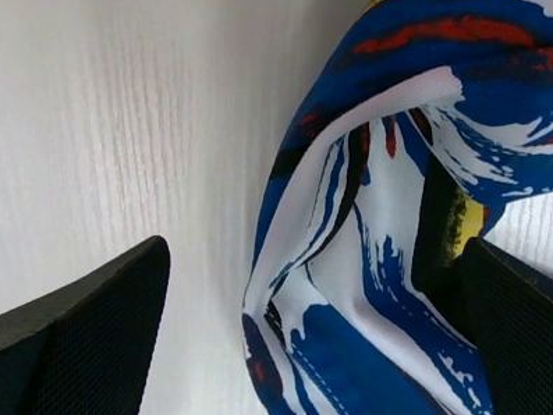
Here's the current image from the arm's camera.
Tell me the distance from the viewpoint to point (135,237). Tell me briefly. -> The range from the camera to point (135,237) is 0.236 m.
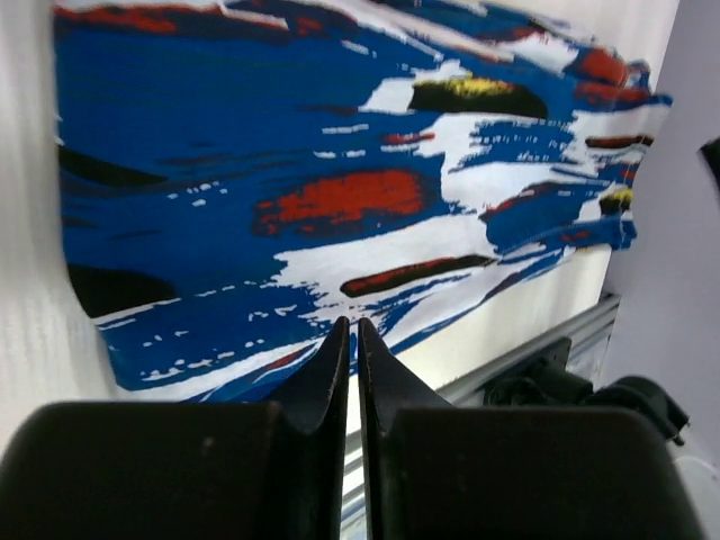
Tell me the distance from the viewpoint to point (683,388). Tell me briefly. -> The range from the camera to point (683,388) is 0.691 m.
